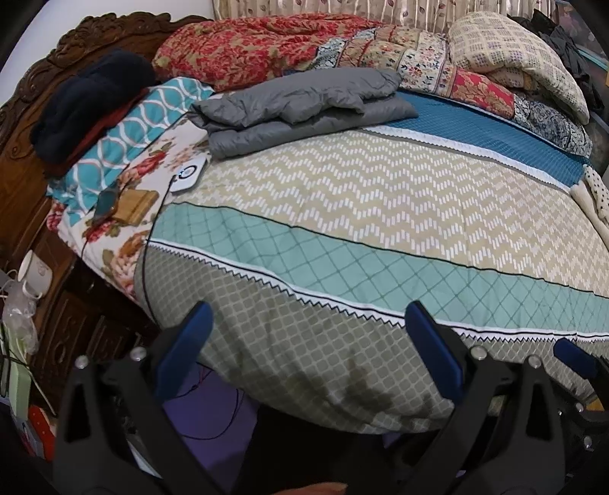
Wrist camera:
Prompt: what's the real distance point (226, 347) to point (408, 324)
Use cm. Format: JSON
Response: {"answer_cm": 18.2}

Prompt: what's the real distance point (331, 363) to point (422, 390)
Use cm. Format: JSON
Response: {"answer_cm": 9.2}

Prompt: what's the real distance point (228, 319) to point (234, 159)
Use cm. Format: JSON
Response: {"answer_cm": 29.6}

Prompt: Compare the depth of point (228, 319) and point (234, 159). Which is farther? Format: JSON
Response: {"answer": "point (234, 159)"}

